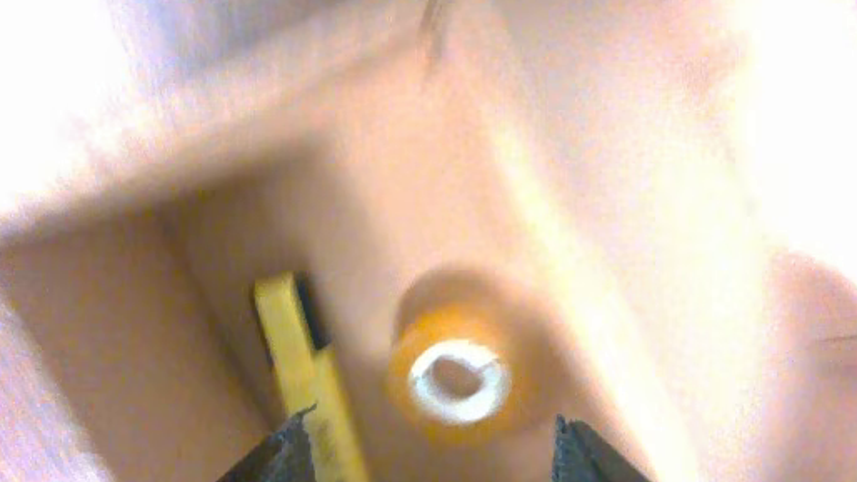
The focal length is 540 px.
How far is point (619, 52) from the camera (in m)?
0.232
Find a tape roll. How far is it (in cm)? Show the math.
Position in the image: (459, 336)
Endpoints: (428, 313), (484, 439)
Apparent span = sqrt((484 - 428)^2 + (439 - 313)^2) = 138 px
True span: about 6.4 cm
Distance = focal length * true span / apparent span = 540 * 6.4 / 138 = 25.0 cm
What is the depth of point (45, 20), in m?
0.225
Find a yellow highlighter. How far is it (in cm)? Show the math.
Position in the image: (295, 336)
Endpoints: (287, 412), (345, 396)
Apparent span = sqrt((345 - 287)^2 + (412 - 396)^2) = 60 px
True span: about 2.7 cm
Distance = focal length * true span / apparent span = 540 * 2.7 / 60 = 24.3 cm
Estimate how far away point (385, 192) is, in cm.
23.6
